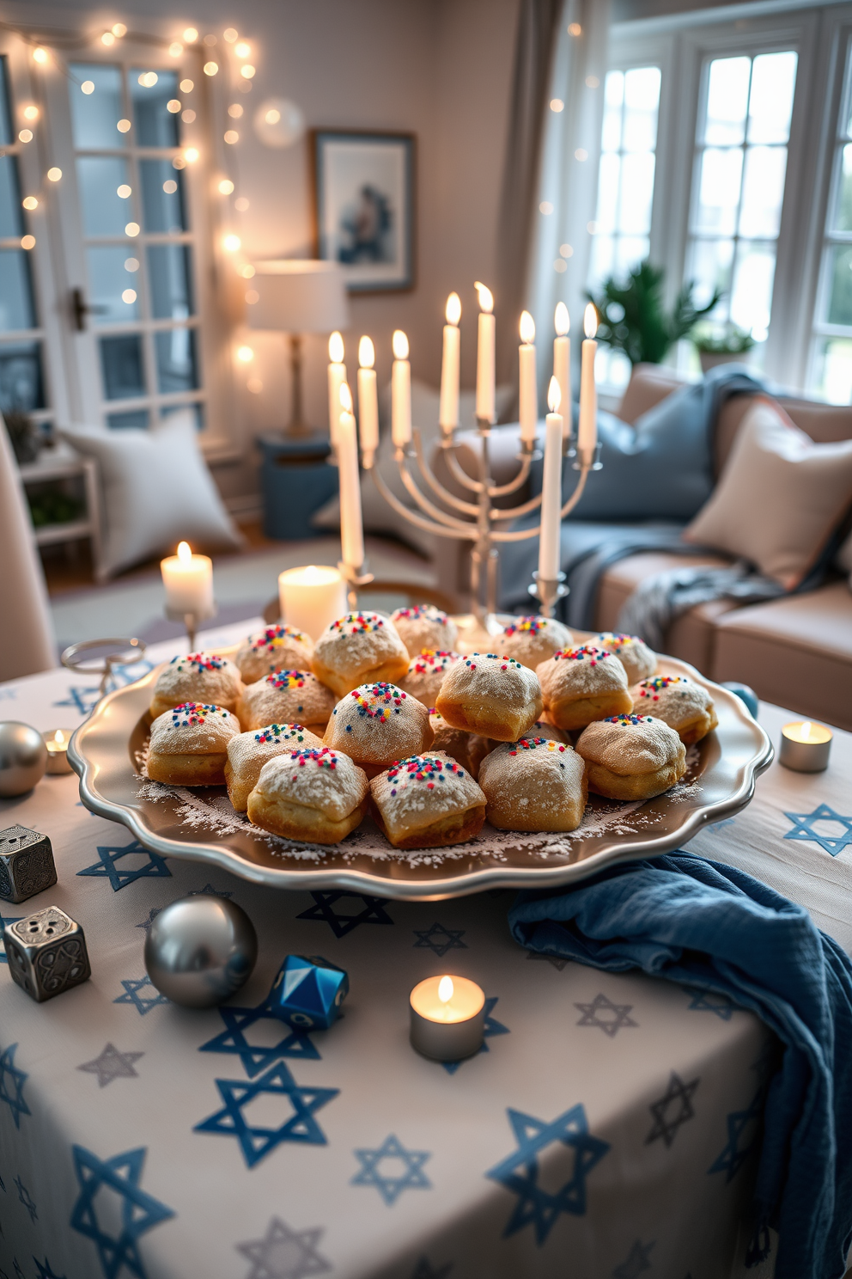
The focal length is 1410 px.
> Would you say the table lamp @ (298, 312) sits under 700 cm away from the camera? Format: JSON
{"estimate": true}
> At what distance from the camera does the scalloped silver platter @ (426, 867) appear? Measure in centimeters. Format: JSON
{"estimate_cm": 107.3}
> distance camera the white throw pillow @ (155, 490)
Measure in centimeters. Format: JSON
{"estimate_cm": 330.4}
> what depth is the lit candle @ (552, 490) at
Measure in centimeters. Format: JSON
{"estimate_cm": 141.2}
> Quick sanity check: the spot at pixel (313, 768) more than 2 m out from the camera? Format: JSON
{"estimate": false}
